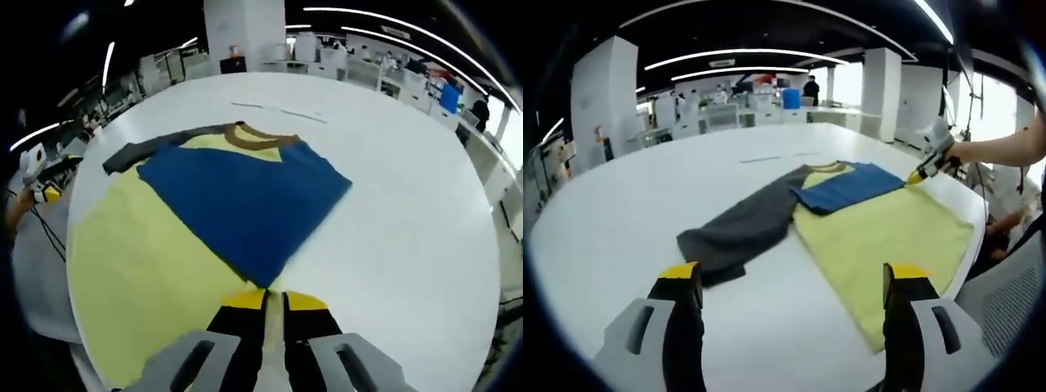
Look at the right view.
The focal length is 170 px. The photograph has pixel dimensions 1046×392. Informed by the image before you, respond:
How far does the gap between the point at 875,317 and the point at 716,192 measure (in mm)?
370

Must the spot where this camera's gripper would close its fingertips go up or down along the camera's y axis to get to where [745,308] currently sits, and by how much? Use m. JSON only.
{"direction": "down", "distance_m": 0.079}

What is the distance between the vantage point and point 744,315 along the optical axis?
0.149 m

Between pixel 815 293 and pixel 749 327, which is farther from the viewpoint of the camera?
pixel 815 293

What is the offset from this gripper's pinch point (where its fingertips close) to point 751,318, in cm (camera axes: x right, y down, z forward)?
(-4.1, 8.5, 2.3)

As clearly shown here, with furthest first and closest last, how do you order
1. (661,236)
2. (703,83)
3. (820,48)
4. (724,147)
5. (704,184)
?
1. (703,83)
2. (820,48)
3. (724,147)
4. (704,184)
5. (661,236)

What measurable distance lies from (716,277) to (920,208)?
41.6cm

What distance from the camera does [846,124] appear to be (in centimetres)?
285.2

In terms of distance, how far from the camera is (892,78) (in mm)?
3200

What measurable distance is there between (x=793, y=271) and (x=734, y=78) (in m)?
7.324

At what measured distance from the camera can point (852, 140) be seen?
77.6 cm

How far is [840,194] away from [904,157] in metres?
0.500

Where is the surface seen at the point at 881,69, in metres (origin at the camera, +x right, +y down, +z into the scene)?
(2.260, -3.097, 3.137)

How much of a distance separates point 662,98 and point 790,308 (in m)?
2.579

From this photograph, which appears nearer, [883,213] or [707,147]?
[883,213]

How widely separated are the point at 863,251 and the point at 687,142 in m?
0.923

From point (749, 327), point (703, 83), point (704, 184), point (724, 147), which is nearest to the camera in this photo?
point (749, 327)

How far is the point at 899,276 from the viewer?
80 millimetres

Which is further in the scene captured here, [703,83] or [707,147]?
[703,83]

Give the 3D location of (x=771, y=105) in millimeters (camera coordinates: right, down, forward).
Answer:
(-300, -1241, 2263)

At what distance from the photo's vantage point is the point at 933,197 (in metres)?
0.358

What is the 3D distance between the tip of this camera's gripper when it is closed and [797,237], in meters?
0.134

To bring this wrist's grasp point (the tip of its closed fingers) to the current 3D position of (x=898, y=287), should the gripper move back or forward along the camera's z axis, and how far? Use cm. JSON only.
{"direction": "back", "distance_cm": 5.4}

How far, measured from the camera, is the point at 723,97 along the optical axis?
4847 millimetres

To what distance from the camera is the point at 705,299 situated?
0.158 meters

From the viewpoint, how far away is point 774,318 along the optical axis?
14.9 centimetres

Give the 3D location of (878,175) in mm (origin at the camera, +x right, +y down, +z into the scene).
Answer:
(237, -47, 436)
